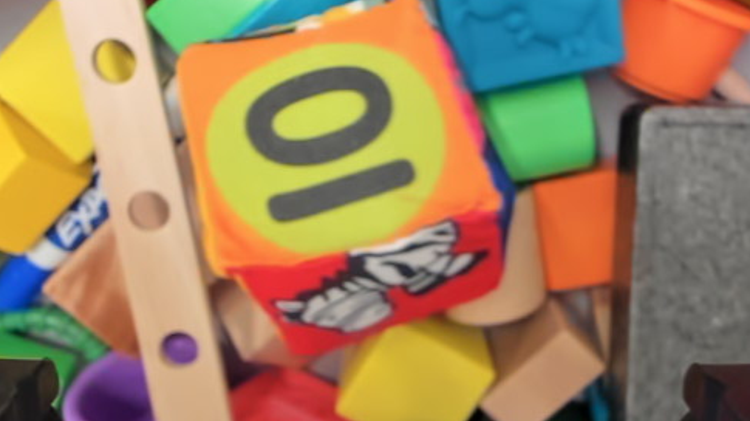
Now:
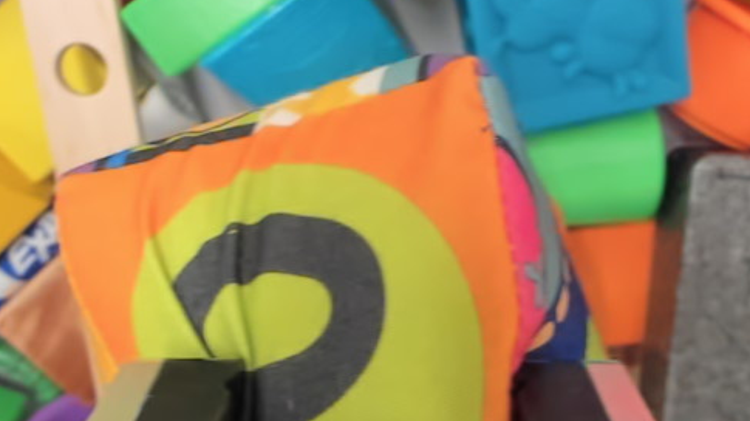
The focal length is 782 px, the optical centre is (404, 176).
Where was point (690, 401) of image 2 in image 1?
[651, 323]
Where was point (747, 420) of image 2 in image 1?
[703, 337]
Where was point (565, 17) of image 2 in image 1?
out of view
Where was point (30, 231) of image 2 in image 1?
[75, 206]
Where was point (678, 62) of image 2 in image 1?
[618, 27]
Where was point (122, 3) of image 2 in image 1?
[146, 5]
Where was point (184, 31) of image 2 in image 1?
[198, 24]
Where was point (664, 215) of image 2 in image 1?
[623, 166]
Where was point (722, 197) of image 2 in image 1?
[668, 143]
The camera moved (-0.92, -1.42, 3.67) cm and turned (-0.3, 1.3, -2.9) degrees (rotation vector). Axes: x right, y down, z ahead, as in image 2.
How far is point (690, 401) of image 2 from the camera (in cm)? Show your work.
Match in image 1: (651, 323)
Lens distortion: small
Corrected for the turn = (651, 323) rotated by (0.3, -1.3, 2.9) degrees = (624, 330)
Parallax in y = 330 - 401 = -71 px
Pixels from centre = 330 - 176 = 154 px
Depth = (focal length * move down - pixels from centre * move ahead) / parallax = (782 * (-1.42) - 154 * 3.67) / (-71) = (-1110.44 - 565.18) / (-71) = -1675.62 / (-71) = 23.6 cm
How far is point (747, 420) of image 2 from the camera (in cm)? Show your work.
Match in image 1: (703, 337)
Lens distortion: small
Corrected for the turn = (703, 337) rotated by (0.3, -1.3, 2.9) degrees = (674, 346)
Parallax in y = 346 - 420 = -74 px
Pixels from centre = 346 - 176 = 170 px
Depth = (focal length * move down - pixels from centre * move ahead) / parallax = (782 * (-1.42) - 170 * 3.67) / (-74) = (-1110.44 - 623.9) / (-74) = -1734.34 / (-74) = 23.4 cm
